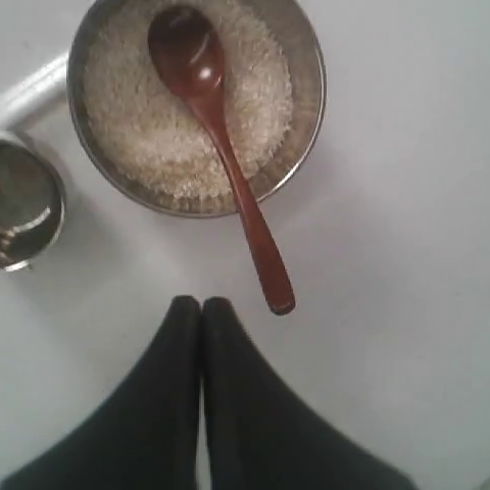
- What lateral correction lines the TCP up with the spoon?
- Left 0.5 centimeters
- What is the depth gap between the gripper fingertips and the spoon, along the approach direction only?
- Approximately 18.2 centimeters
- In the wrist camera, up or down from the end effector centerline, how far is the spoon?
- Up 6.3 centimeters
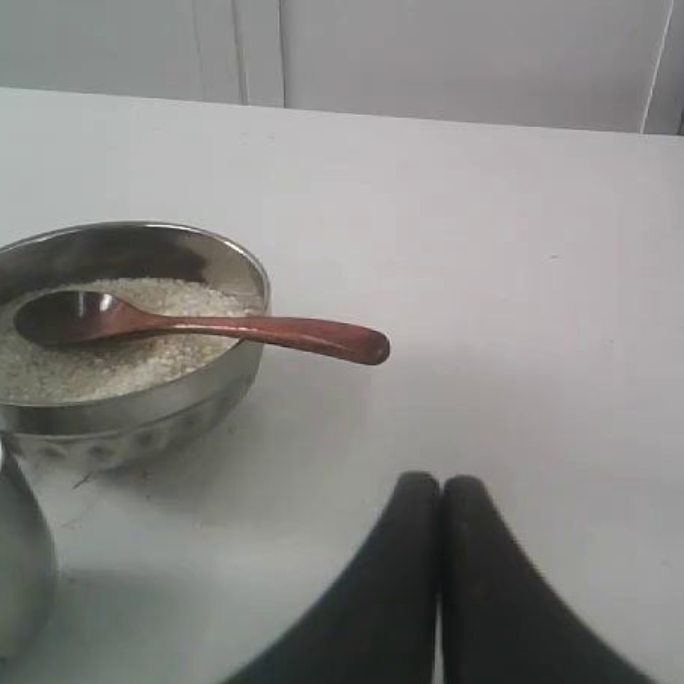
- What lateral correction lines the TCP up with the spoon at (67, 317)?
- Left 16.5 centimeters
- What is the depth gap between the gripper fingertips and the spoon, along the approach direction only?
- Approximately 21.7 centimeters
